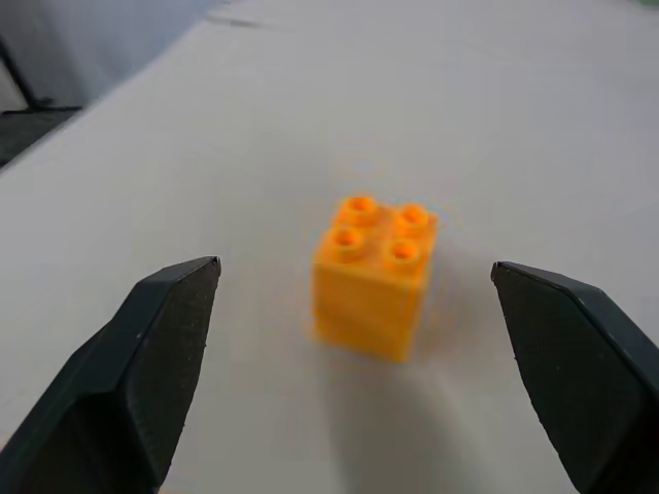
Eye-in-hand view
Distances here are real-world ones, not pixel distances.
Point (581, 358) lies at a distance from point (173, 402) of about 7 cm.
Point (544, 347) lies at a distance from point (290, 332) of about 8 cm.
Point (341, 312) lies at a distance from point (396, 345) of about 2 cm.
